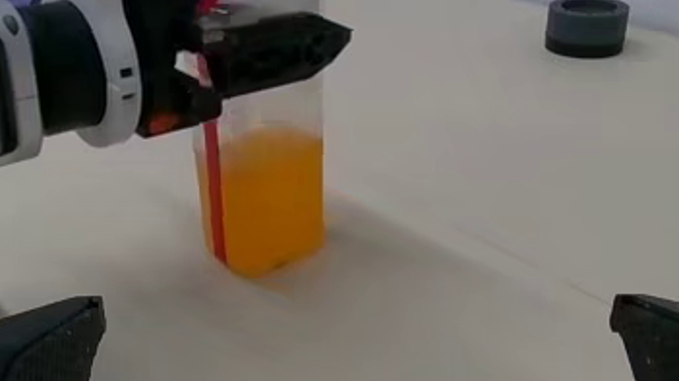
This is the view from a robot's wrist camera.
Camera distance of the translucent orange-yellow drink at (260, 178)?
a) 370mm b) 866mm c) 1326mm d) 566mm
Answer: a) 370mm
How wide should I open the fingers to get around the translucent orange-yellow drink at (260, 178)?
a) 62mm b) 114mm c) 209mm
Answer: a) 62mm
